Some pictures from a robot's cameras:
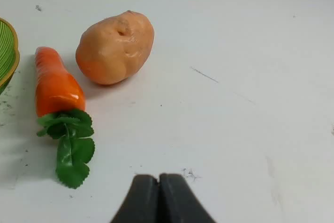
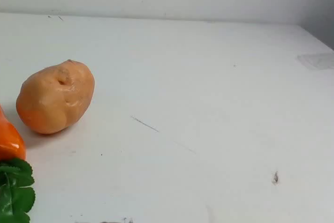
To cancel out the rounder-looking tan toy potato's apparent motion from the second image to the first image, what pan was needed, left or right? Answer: right
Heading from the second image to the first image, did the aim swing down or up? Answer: down
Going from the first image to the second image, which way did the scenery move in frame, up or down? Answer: down
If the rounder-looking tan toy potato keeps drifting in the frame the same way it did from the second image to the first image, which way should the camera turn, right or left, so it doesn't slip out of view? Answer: right
